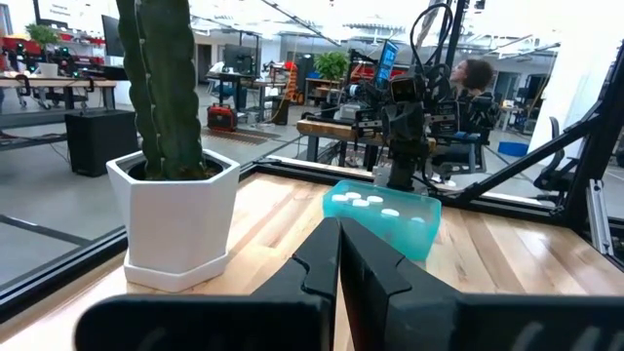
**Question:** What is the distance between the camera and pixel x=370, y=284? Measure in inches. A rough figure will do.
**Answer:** Close to 3 in.

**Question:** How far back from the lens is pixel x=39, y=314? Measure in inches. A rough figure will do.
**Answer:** The depth is 12 in.

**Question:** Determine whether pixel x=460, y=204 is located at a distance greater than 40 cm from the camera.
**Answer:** yes

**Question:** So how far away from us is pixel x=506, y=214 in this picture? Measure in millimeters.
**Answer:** Close to 698 mm.

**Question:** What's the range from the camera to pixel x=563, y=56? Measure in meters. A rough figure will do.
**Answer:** I'd say 3.87 m.

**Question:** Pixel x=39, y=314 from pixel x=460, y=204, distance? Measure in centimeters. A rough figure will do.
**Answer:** Approximately 74 cm.

